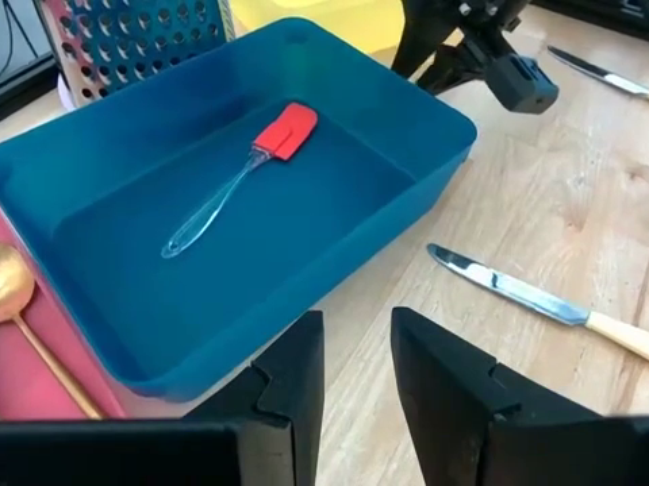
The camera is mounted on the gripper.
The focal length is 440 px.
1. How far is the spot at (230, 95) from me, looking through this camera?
35.2 centimetres
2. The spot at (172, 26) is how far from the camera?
30.5 centimetres
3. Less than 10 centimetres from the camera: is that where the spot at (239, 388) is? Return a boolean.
true
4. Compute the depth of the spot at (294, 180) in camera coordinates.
33.6 centimetres
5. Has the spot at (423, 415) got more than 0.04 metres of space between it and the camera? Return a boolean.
true
